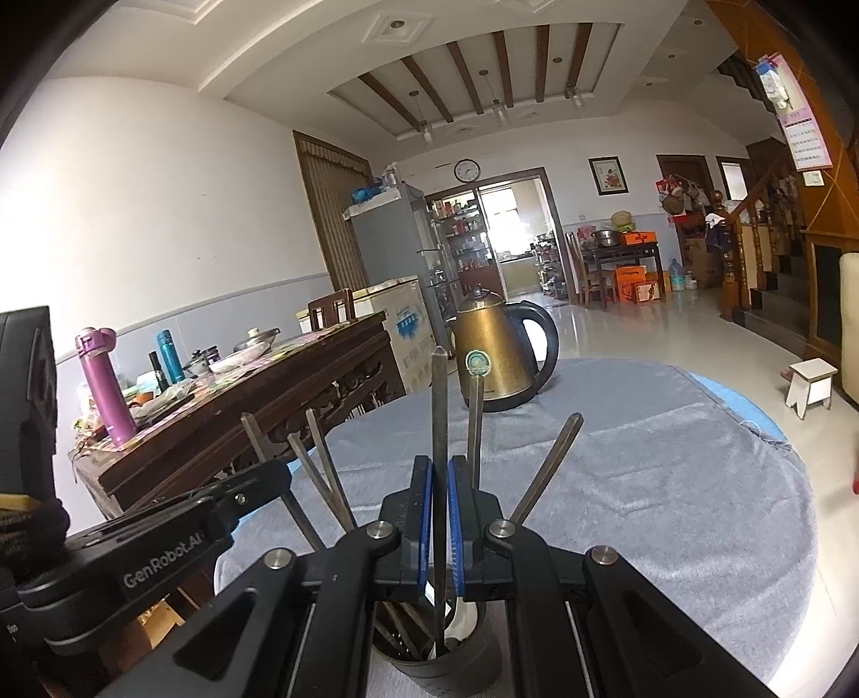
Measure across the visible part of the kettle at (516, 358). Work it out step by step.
Physical size ≈ 19.8 cm
Edge pixels: (455, 341), (553, 369)
Apparent size = sqrt((553 - 455)^2 + (369 - 341)^2) = 102 px
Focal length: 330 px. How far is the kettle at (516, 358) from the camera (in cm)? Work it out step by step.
Distance = focal length * physical size / apparent size = 330 * 19.8 / 102 = 64.1 cm
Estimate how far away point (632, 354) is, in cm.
219.8
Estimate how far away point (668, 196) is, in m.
3.363
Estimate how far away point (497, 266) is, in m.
4.591
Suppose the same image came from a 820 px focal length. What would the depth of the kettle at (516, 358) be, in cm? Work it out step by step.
Distance = focal length * physical size / apparent size = 820 * 19.8 / 102 = 159.2 cm
